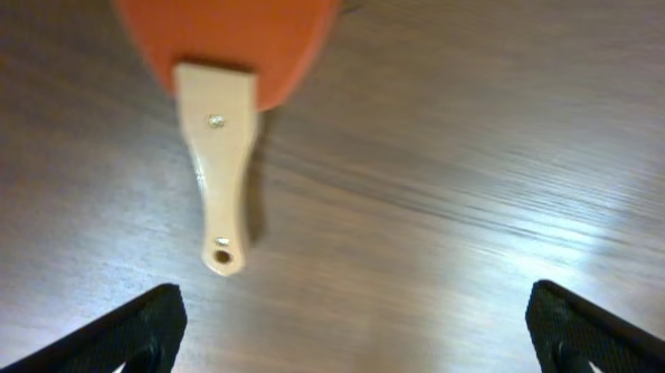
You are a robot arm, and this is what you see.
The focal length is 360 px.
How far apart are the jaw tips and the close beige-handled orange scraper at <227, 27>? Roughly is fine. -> The close beige-handled orange scraper at <227, 27> is 12 cm away.
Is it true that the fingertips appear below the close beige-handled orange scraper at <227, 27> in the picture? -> Yes.
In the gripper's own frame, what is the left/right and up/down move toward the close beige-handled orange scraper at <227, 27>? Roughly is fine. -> In the gripper's own frame, pointing the fingers straight at the close beige-handled orange scraper at <227, 27> calls for a shift of 5 cm left and 6 cm up.
